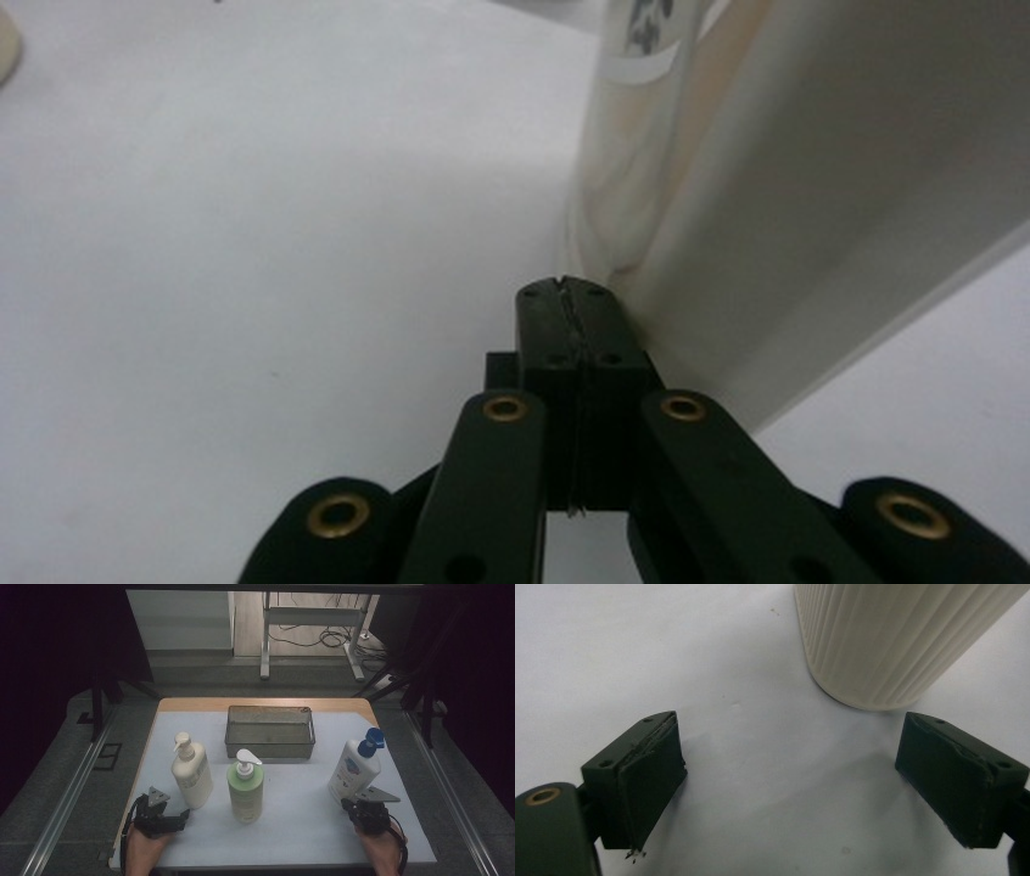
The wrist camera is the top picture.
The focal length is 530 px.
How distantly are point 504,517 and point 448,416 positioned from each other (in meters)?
0.079

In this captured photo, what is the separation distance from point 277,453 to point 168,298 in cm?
5.7

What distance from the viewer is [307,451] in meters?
0.126

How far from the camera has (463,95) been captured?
189mm

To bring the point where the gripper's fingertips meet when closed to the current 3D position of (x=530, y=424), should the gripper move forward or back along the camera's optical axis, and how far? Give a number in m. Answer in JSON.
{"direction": "back", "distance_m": 0.043}

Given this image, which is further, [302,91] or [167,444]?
[302,91]

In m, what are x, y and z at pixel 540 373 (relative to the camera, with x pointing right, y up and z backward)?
(0.004, -0.012, -0.080)

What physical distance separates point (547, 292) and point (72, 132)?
17.6cm

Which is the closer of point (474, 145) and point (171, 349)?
point (171, 349)

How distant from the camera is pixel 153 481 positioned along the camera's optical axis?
0.121 metres

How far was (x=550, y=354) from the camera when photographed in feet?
0.274

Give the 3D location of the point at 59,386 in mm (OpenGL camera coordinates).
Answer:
(-114, -24, -132)

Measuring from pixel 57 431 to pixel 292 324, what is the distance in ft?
0.191

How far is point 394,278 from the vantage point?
150mm

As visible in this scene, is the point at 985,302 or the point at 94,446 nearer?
the point at 94,446

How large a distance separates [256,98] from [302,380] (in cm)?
11.0

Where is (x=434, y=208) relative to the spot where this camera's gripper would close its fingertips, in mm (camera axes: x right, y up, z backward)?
(-34, 32, -51)

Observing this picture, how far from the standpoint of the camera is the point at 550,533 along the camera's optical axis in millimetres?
119

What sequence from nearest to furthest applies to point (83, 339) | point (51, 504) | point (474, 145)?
1. point (51, 504)
2. point (83, 339)
3. point (474, 145)

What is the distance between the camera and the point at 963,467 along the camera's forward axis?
0.424 feet

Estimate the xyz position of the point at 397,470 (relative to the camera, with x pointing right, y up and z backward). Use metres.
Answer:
(-0.028, -0.042, -0.124)

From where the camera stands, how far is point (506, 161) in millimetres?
174

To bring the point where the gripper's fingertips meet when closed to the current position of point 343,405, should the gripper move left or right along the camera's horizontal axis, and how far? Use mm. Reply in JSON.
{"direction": "left", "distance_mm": 51}

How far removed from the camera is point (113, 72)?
7.45 inches

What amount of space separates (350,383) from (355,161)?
0.248 feet

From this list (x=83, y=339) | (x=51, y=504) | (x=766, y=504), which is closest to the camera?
(x=766, y=504)

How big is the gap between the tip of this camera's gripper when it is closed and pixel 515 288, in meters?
0.040
